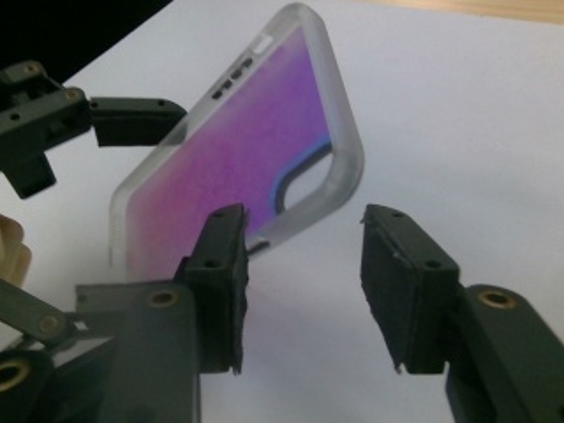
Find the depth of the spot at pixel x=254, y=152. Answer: 129 millimeters
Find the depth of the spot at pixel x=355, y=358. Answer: 198 millimeters
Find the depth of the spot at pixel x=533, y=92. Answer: 273 millimeters
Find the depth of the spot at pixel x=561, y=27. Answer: 306 millimeters
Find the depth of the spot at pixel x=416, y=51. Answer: 331 millimeters
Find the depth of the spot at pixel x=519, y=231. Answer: 217 millimeters
